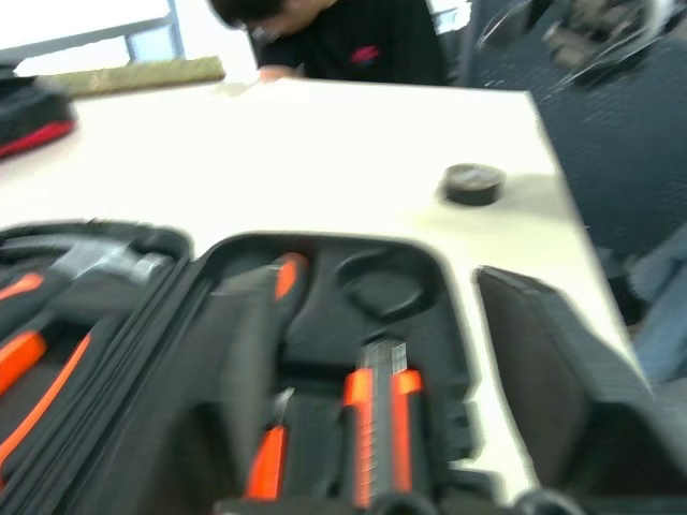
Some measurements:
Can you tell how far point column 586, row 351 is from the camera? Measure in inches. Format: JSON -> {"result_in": 2.7}
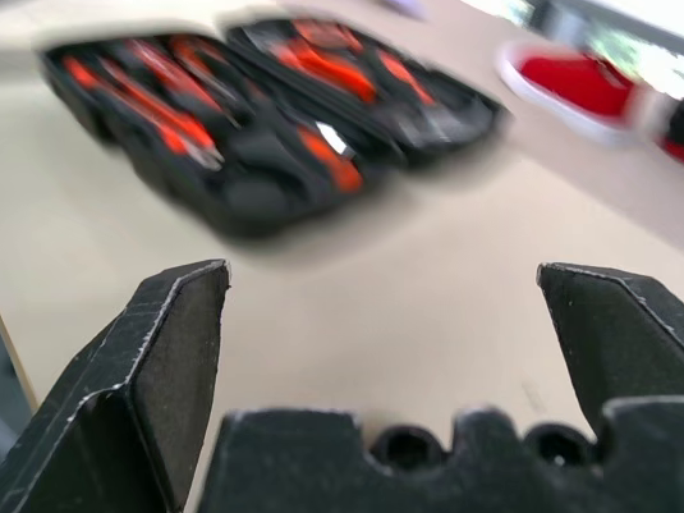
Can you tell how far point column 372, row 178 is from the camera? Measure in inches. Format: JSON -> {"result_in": 13.0}
